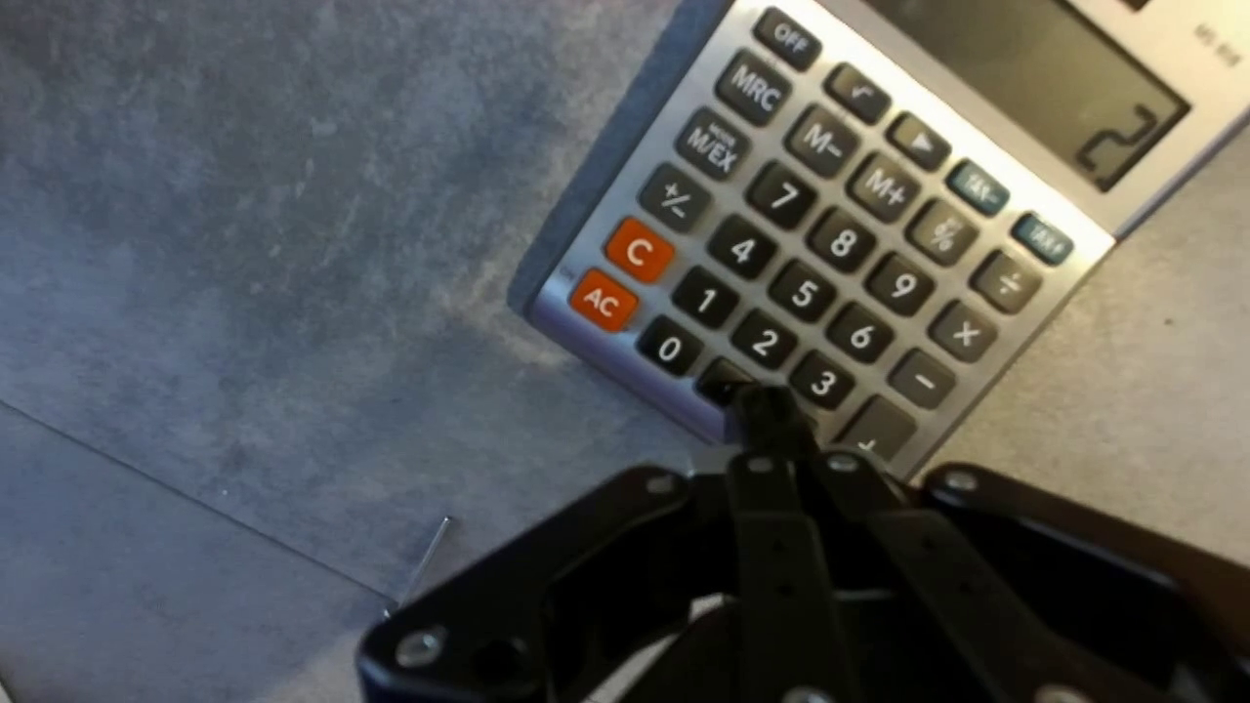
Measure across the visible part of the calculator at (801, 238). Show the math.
Physical span ≈ 13.5 cm
Edge pixels: (541, 238), (1123, 238)
Span in pixels = 1123 − 541 = 582 px
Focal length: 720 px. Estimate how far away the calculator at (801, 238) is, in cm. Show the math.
Distance = focal length × physical span / span in pixels = 720 × 13.5 / 582 = 16.7 cm
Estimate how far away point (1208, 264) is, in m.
0.18
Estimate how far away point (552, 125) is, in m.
0.17
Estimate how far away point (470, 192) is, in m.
0.17
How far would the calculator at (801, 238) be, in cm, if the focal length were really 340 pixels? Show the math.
Distance = focal length × physical span / span in pixels = 340 × 13.5 / 582 = 7.9 cm
